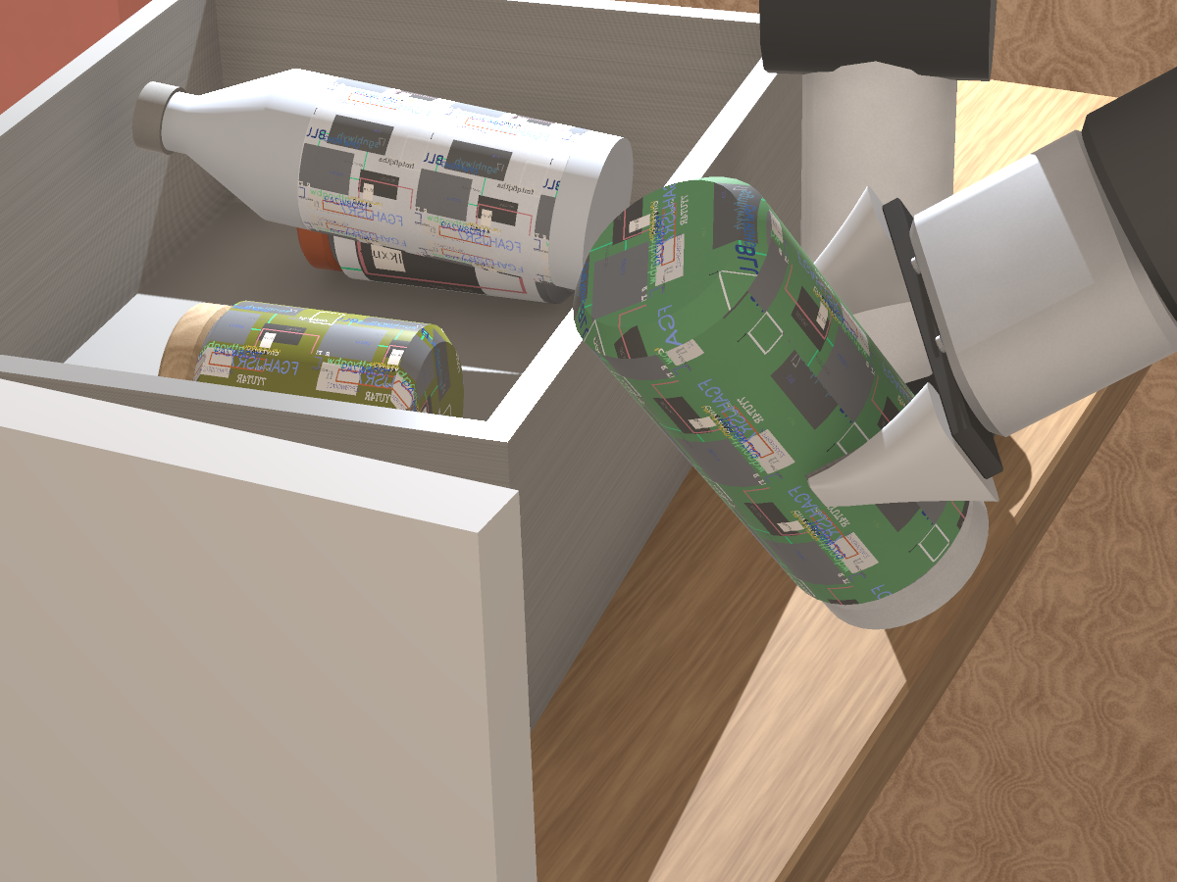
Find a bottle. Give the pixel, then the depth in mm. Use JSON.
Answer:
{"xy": [401, 169], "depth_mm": 1159}

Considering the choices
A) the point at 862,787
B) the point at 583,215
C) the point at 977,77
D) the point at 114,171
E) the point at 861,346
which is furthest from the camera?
the point at 114,171

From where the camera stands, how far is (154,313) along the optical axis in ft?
4.127

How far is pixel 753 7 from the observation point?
1.702 meters

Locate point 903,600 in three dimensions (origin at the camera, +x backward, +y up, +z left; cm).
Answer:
(-82.9, -4.7, -9.4)

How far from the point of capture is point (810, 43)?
3.405 feet

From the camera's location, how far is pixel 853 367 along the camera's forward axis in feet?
2.559

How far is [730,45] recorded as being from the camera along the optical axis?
4.065 ft

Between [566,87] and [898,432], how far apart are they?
0.545 m

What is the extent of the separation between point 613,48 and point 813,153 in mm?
207

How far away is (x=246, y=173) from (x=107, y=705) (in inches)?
20.80

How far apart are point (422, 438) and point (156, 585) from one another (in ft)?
0.855

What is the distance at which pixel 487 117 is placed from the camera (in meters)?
1.168

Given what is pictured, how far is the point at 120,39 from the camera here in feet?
4.047

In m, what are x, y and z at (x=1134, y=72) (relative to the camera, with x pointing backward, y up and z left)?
(-1.614, 0.214, -0.316)

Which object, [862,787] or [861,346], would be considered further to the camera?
[862,787]

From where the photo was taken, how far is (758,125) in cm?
115.8

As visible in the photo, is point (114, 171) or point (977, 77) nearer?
point (977, 77)
